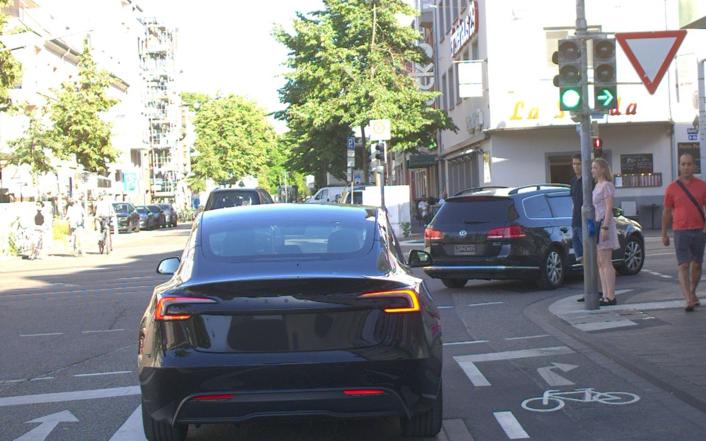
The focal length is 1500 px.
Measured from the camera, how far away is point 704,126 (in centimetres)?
4662

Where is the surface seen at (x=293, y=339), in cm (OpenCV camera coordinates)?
(-33, 65, 822)

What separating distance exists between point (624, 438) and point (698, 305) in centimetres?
761

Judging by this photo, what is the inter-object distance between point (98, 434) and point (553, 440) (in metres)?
2.97

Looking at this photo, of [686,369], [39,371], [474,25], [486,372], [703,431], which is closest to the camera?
[703,431]

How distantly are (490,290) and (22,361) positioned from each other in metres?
8.44

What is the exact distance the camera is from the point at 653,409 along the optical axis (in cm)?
993

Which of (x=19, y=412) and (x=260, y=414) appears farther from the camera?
(x=19, y=412)

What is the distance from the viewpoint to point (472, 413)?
10273 mm

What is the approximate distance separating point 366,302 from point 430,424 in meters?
0.78

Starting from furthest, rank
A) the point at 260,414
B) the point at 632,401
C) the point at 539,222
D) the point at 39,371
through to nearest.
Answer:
the point at 539,222, the point at 39,371, the point at 632,401, the point at 260,414

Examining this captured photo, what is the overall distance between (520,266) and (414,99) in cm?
2939

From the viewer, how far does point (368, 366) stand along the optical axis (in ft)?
26.8

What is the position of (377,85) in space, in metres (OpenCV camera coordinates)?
(0.81, -4.46, 49.67)

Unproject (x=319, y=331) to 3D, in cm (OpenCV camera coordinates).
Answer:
(-18, 61, 827)

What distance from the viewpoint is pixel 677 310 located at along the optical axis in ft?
54.8

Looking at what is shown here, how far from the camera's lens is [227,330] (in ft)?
27.0

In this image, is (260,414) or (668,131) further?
(668,131)

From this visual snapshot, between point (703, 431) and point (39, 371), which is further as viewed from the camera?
point (39, 371)

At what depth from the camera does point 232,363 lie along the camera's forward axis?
826 centimetres

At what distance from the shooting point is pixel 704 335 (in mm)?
13886

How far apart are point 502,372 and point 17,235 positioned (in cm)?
3563

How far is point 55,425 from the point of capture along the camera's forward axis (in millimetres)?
10299
